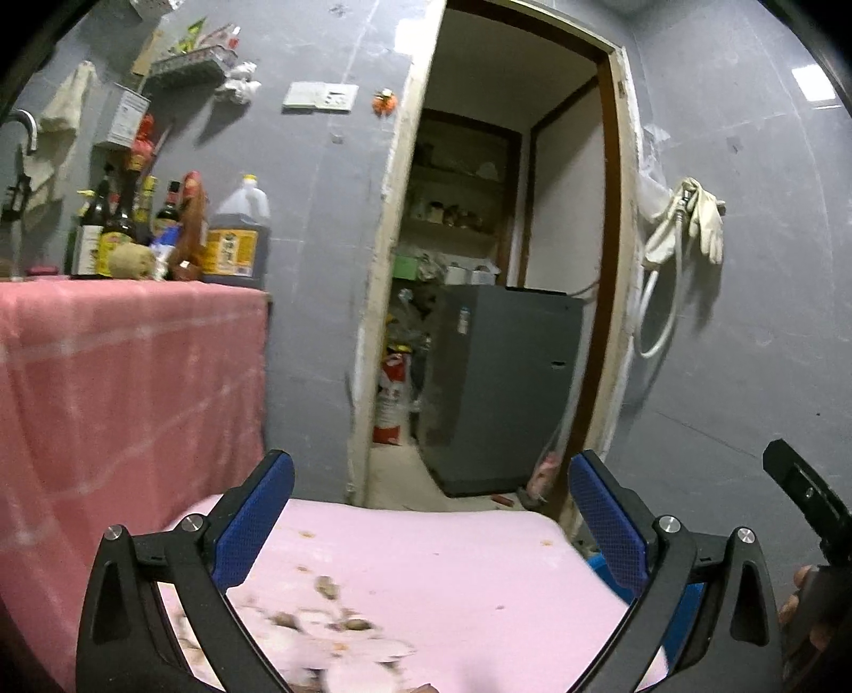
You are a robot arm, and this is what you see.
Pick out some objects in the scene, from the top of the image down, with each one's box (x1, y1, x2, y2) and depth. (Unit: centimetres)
- large plastic jug: [202, 174, 271, 289]; 54.1 cm
- dark glass bottle: [153, 181, 181, 241]; 50.1 cm
- metal faucet: [676, 181, 696, 232]; 62.0 cm
- white rubber glove: [643, 182, 684, 269]; 68.3 cm
- white shower hose: [634, 211, 685, 359]; 68.9 cm
- grey refrigerator: [416, 285, 583, 497]; 118.2 cm
- red and white bag: [373, 353, 408, 445]; 168.6 cm
- pink cloth: [161, 499, 627, 693]; 22.6 cm

